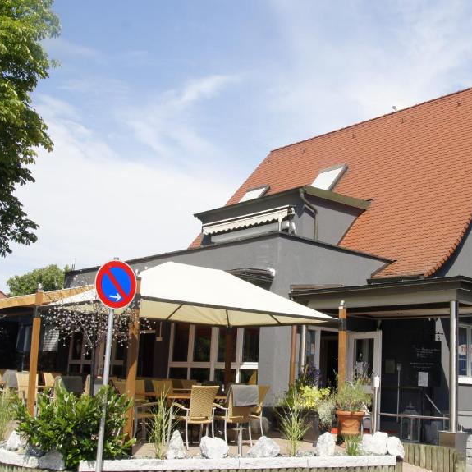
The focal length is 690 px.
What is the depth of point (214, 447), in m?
8.559
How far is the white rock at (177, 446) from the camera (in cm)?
830.5
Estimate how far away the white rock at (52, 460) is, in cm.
784.0
